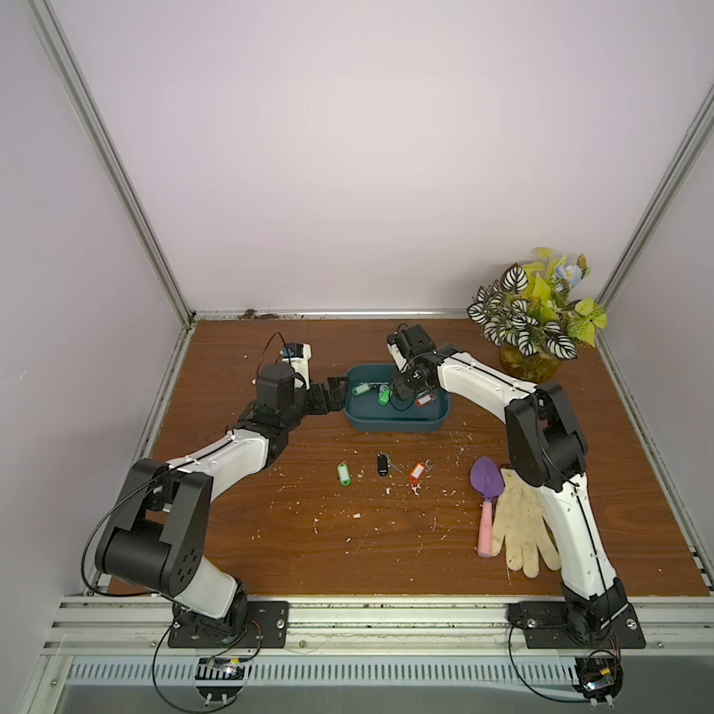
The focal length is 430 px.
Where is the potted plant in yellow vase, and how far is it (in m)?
(530, 313), 0.905 m
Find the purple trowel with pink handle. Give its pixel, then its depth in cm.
(488, 476), 90.6 cm
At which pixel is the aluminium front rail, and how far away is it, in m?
(319, 626), 0.769 m
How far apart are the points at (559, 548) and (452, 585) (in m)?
0.24
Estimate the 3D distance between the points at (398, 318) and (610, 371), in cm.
58.4
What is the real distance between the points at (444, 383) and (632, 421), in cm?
60.0
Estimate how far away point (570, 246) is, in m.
1.09
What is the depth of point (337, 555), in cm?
83.1
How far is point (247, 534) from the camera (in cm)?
85.8
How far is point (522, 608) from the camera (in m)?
0.76
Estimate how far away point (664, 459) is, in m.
1.01
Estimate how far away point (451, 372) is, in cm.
73.6
